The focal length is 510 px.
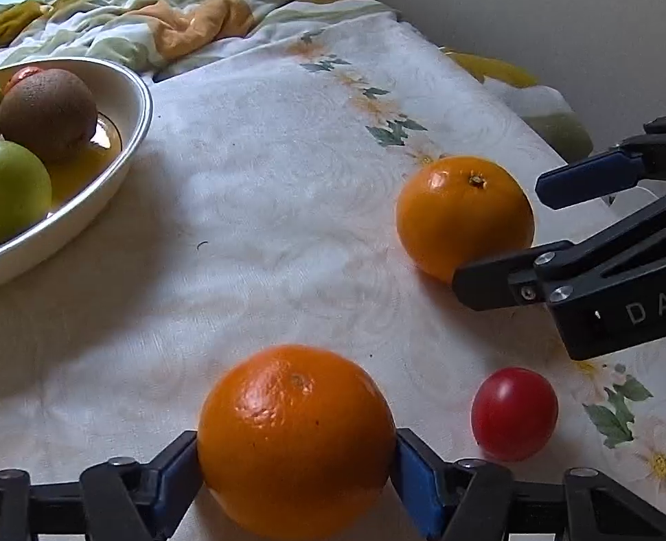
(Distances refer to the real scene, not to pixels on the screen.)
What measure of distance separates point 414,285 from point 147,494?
143 mm

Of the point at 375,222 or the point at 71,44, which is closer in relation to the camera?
the point at 375,222

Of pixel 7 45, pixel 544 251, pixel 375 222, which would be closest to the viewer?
pixel 544 251

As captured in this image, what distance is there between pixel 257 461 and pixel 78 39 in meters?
0.877

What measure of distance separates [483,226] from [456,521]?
0.128 m

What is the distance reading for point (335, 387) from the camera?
123 millimetres

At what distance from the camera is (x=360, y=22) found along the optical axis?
14.93 inches

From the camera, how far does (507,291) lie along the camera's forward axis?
6.44 inches

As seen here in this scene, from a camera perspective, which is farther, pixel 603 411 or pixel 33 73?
pixel 33 73

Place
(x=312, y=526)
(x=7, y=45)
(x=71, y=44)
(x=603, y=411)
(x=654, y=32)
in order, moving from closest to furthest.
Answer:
(x=312, y=526), (x=603, y=411), (x=654, y=32), (x=71, y=44), (x=7, y=45)

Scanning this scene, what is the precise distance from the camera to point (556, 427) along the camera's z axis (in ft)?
0.569

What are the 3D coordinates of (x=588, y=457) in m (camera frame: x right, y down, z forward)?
(0.097, 0.067, 0.165)

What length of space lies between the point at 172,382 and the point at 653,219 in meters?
0.162

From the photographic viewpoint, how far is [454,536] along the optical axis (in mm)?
73

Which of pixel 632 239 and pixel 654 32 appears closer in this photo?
pixel 632 239

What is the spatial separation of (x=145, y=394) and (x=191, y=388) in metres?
0.017

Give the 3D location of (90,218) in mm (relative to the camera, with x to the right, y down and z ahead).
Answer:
(-103, -24, 202)

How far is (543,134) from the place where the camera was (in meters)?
0.519

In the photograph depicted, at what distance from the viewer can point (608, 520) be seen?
0.265 feet

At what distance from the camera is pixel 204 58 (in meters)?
0.735

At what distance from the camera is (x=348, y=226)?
0.758 ft

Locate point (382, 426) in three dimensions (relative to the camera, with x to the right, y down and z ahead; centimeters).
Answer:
(1.3, 3.9, 12.4)

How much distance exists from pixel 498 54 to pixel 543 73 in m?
0.118
